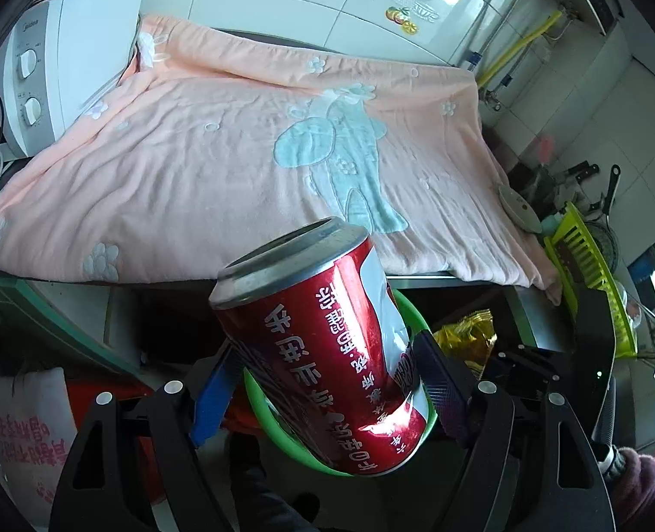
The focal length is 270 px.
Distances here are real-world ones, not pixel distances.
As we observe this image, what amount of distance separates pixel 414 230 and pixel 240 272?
12.89 inches

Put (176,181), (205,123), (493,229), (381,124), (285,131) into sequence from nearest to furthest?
1. (176,181)
2. (205,123)
3. (285,131)
4. (493,229)
5. (381,124)

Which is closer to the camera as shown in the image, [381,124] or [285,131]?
[285,131]

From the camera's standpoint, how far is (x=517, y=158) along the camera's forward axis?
64.1cm

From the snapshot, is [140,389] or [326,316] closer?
[326,316]

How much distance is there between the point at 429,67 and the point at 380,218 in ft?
1.65

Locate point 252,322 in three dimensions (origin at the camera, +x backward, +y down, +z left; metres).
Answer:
(-0.071, 0.016, 0.021)

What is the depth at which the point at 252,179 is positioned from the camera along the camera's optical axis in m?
0.30

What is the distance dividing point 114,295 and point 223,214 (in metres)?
0.47

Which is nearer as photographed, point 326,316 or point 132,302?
point 326,316

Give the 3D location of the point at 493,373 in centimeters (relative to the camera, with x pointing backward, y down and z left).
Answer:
(-19.8, 10.0, -15.3)

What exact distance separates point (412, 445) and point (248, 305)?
0.09 m

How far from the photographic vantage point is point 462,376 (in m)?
0.08

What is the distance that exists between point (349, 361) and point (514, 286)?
1.652 ft

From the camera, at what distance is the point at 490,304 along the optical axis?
51.2 cm

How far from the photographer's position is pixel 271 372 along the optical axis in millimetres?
77

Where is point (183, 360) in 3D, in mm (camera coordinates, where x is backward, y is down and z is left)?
(-699, 292, 443)

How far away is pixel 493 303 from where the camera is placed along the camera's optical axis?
503 mm

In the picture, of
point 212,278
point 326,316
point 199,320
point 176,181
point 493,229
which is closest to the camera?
point 326,316

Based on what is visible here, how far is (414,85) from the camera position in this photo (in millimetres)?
517

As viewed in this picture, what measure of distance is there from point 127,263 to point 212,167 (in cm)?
16.3

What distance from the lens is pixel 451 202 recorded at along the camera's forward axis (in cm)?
47.2

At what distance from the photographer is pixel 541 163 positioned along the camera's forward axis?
1.956ft
